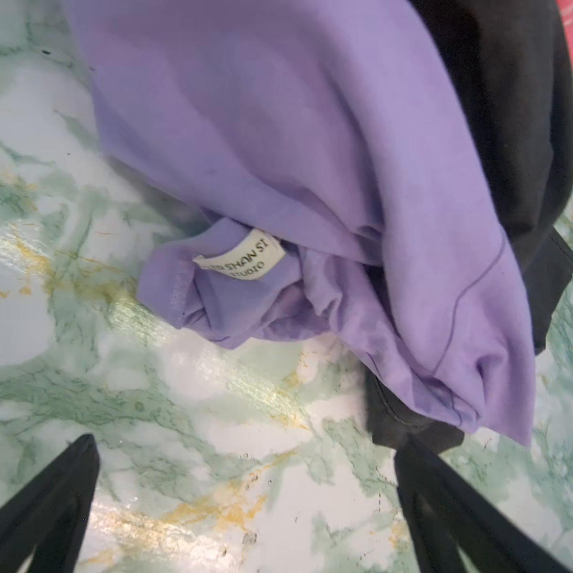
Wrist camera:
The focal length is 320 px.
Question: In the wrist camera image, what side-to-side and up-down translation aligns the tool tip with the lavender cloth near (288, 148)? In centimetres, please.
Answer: Right by 1.7 centimeters, up by 7.2 centimeters.

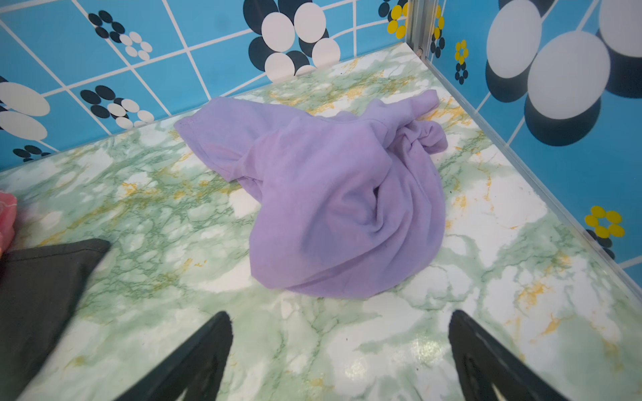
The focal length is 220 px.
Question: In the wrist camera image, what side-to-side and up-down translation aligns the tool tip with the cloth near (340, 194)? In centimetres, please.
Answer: Right by 0.4 centimeters, up by 0.8 centimeters.

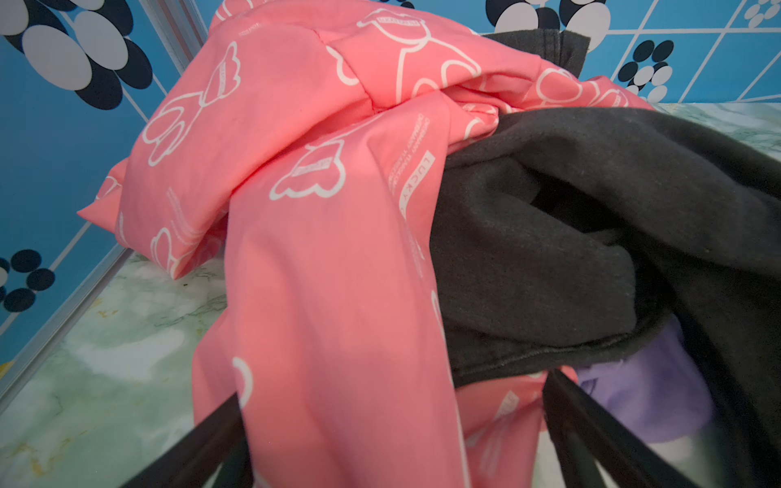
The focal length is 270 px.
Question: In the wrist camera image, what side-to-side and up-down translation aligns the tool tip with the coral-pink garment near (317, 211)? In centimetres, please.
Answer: Left by 2.6 centimeters, up by 5.4 centimeters.

